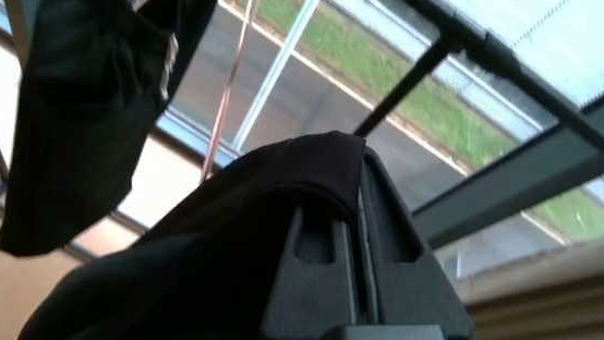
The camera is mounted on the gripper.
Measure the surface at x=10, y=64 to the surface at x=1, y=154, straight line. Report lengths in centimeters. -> Approximately 34.1 cm.
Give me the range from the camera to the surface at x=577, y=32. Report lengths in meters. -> About 0.668 m.
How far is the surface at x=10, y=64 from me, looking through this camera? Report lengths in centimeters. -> Somewhere near 122.0 cm.
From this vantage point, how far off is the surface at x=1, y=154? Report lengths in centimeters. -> The surface at x=1, y=154 sits about 109.6 cm away.
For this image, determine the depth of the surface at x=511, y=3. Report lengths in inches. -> 26.8 in.
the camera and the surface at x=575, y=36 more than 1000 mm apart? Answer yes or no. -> No.
